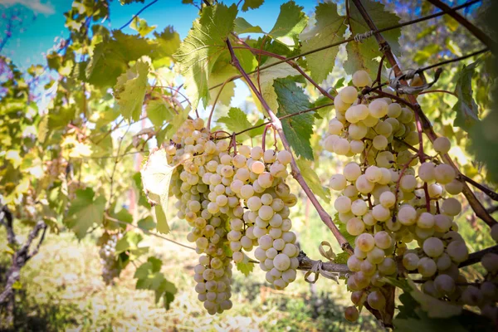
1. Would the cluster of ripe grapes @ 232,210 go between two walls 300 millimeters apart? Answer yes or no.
yes
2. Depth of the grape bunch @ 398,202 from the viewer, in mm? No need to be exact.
371 millimeters
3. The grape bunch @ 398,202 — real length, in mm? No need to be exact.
217 millimeters
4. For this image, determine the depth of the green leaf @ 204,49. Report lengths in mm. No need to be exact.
497 millimeters
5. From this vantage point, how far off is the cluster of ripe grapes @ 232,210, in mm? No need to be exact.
471 millimeters
